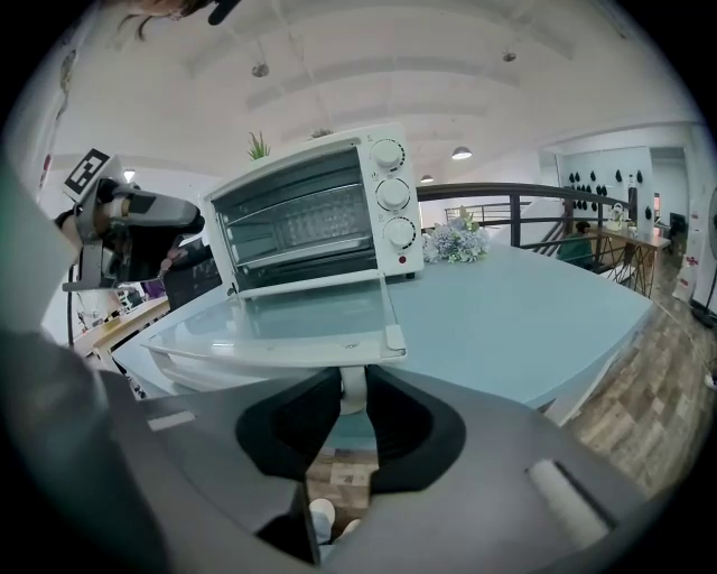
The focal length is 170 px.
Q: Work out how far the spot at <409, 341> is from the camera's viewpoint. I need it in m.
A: 0.170 metres
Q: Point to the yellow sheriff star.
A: no yellow sheriff star in this image
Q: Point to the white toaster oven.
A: <319, 207>
